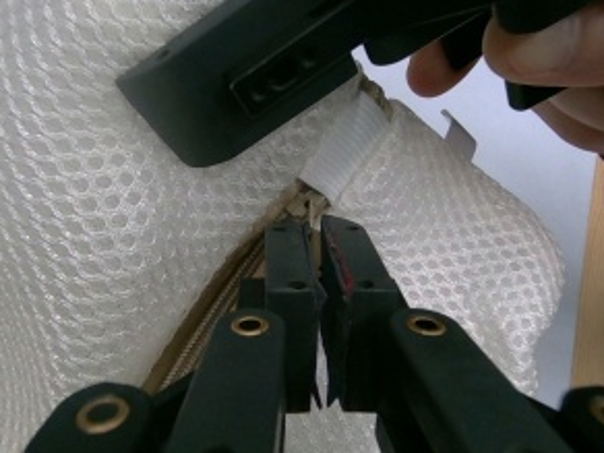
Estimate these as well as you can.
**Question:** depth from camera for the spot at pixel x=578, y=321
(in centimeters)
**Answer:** 23.1 centimeters

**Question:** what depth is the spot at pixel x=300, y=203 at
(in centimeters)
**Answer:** 11.8 centimeters

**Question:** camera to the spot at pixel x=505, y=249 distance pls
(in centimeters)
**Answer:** 14.4 centimeters

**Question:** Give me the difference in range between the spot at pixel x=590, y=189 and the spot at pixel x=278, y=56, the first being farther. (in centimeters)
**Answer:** 21.0 centimeters

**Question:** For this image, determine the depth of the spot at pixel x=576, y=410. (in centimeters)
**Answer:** 5.8 centimeters

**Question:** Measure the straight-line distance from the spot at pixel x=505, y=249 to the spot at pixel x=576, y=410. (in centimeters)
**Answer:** 9.3 centimeters

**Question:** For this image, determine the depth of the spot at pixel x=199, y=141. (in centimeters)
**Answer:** 8.8 centimeters

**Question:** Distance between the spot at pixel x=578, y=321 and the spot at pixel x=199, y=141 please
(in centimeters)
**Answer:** 22.0 centimeters

